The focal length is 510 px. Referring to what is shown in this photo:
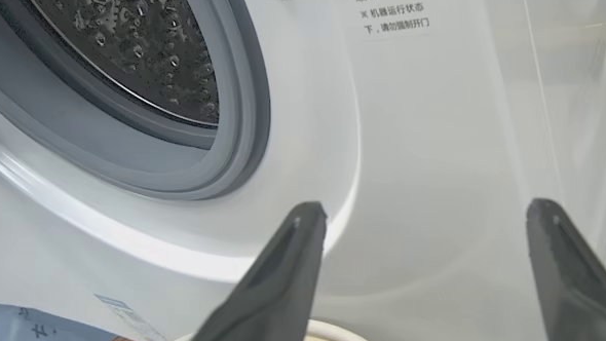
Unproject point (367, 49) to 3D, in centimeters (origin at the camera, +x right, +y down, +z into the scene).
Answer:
(2.7, -5.2, 21.5)

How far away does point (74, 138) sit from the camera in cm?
48.2

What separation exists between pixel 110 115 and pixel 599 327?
50.2 centimetres

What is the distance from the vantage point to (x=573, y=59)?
0.954ft

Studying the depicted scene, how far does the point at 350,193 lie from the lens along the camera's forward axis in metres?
0.295

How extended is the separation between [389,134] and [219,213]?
229 millimetres

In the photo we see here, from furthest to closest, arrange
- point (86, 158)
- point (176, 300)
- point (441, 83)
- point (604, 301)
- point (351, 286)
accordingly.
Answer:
point (176, 300) > point (86, 158) > point (351, 286) > point (441, 83) > point (604, 301)

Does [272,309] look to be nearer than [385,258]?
Yes

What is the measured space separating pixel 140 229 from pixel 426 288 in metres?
0.312

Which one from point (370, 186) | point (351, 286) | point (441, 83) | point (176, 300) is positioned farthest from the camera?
point (176, 300)

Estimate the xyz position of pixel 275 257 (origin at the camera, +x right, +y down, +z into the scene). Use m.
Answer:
(-0.004, 0.015, 0.092)

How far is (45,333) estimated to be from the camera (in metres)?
0.252

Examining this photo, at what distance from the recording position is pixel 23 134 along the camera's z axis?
0.527m

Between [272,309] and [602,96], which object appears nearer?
[272,309]

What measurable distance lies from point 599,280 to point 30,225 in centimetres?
66.3

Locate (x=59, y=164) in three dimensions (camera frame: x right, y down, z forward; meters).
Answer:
(-0.220, -0.006, 0.529)

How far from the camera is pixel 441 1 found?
18.2 cm

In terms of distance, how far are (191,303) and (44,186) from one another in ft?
0.591

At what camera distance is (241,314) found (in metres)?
0.081

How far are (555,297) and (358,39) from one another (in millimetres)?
158

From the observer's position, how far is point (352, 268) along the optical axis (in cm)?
34.8

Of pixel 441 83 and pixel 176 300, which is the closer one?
pixel 441 83

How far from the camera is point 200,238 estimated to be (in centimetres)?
48.6
